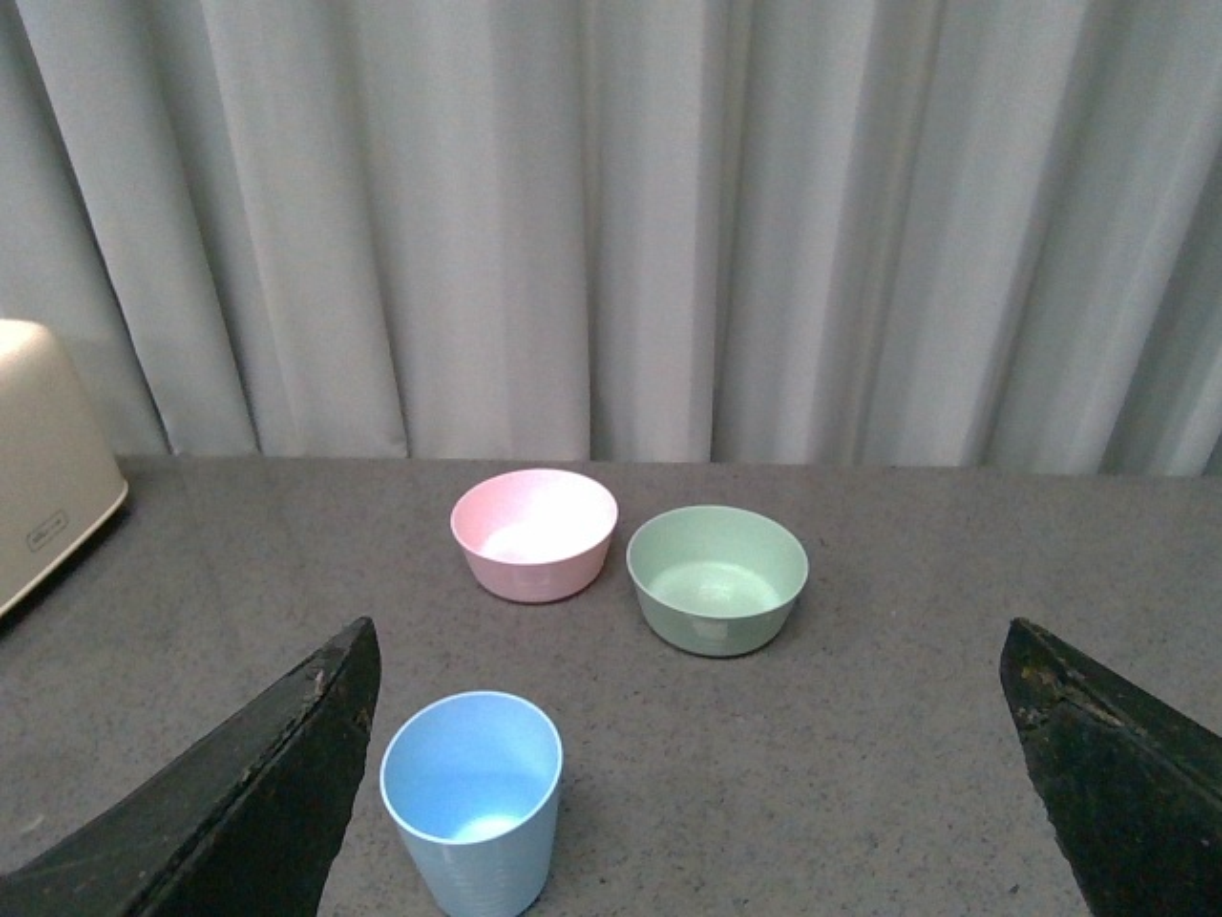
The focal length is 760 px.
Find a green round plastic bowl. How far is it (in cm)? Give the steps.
Position in the image: (718, 572)
Opposite edges: (634, 581), (804, 581)
Apparent span = 804 - 634 = 170 px
Actual span ≈ 11.3 cm
Distance from the camera = focal length * actual span / apparent span = 760 * 11.3 / 170 = 50.5 cm
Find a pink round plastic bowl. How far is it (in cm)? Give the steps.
Position in the image: (531, 530)
Opposite edges: (455, 535), (610, 535)
Apparent span = 610 - 455 = 155 px
Actual span ≈ 11.2 cm
Distance from the camera = focal length * actual span / apparent span = 760 * 11.2 / 155 = 54.9 cm
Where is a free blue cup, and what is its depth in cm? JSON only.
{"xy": [472, 765], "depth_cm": 37.1}
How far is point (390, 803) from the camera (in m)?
0.31
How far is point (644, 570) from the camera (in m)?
0.53
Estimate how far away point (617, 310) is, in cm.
66.6
